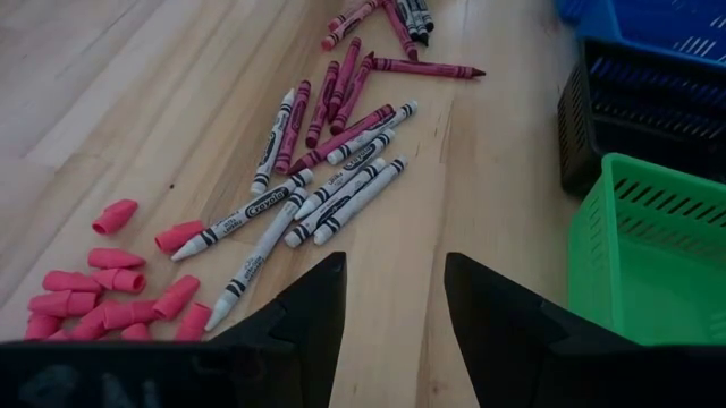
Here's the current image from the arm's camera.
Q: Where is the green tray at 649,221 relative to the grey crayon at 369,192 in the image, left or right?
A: right
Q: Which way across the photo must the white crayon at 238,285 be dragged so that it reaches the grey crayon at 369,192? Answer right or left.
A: right
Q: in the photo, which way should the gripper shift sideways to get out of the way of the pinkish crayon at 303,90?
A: right
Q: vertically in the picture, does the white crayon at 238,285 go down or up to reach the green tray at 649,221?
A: up
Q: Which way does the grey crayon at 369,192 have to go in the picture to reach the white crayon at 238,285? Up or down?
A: down
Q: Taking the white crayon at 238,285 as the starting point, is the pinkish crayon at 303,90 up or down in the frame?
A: up
